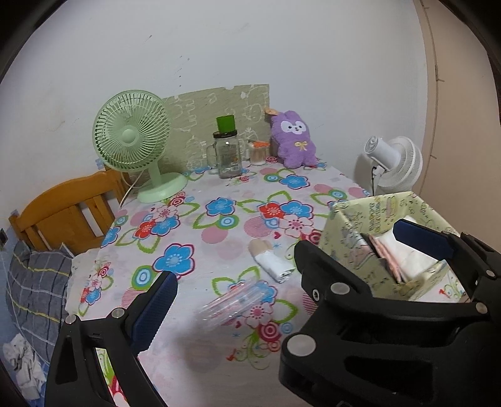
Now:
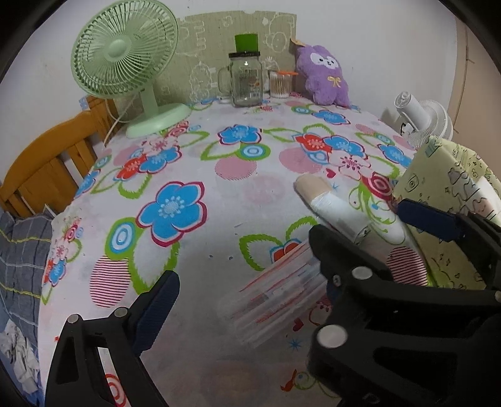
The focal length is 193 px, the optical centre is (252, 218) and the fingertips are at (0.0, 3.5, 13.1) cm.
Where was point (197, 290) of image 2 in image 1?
[186, 306]
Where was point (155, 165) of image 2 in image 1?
[162, 230]
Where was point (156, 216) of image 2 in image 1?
[164, 265]
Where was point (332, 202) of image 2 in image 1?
[267, 257]
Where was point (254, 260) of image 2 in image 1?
[218, 291]
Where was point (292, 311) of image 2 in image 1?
[235, 317]
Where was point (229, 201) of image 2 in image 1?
[208, 257]
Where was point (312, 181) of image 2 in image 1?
[258, 244]
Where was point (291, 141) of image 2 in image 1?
[255, 211]
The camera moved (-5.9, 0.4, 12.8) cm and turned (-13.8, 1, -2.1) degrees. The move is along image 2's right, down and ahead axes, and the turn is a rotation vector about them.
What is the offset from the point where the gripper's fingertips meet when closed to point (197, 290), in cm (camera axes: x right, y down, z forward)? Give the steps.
Same point in image 1: (186, 306)
Lens distortion: too large to triangulate
Estimated depth ≈ 14.1 cm
Right of the camera ≈ -4.4 cm
Down from the camera ≈ 5.7 cm
From the fingertips = (right, down, depth) − fingertips = (-4.4, 5.7, 14.1) − (0.0, 3.5, 13.1) = (-4.4, 2.2, 1.0) cm
Would closing now pinch that exact spot? no
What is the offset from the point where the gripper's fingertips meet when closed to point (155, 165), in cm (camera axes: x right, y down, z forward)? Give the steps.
Same point in image 1: (162, 230)
Lens distortion: too large to triangulate
Estimated depth ≈ 25.9 cm
Right of the camera ≈ -14.7 cm
Down from the camera ≈ -8.1 cm
From the fingertips = (right, down, depth) − fingertips = (-14.7, -8.1, 25.9) − (0.0, 3.5, 13.1) = (-14.7, -11.6, 12.8) cm
Would closing now pinch that exact spot? no
